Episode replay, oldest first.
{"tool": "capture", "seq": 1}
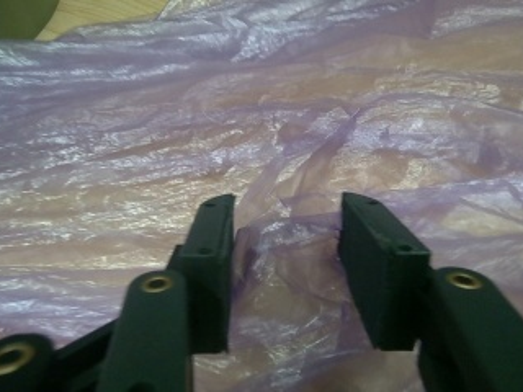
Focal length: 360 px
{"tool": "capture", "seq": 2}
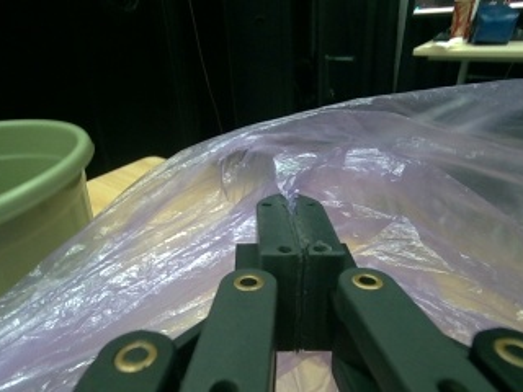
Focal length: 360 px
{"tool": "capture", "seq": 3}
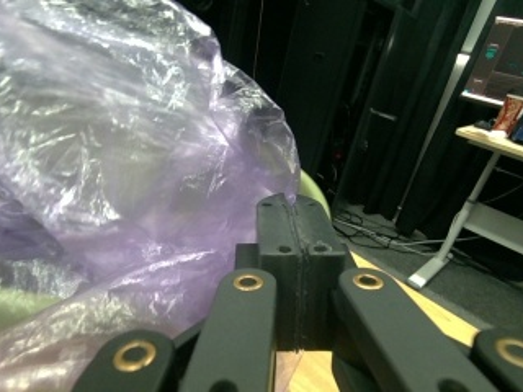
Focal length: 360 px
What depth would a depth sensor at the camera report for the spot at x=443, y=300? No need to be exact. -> 163cm.
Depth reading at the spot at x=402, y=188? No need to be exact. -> 215cm.
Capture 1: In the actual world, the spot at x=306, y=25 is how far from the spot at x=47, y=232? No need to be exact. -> 16cm.
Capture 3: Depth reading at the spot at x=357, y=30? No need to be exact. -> 145cm.
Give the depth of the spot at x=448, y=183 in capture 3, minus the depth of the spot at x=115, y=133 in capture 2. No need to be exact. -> 45cm.
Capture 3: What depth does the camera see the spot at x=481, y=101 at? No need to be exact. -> 162cm.
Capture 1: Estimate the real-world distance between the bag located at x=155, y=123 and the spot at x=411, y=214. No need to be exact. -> 13cm.
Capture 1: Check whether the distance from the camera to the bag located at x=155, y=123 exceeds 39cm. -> No.
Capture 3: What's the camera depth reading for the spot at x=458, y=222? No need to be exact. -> 177cm.
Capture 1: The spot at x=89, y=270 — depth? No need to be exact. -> 13cm.
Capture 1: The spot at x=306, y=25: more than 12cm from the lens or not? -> Yes.
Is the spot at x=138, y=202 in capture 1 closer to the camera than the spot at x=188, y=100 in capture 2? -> Yes.
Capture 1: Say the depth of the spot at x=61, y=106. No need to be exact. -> 18cm.
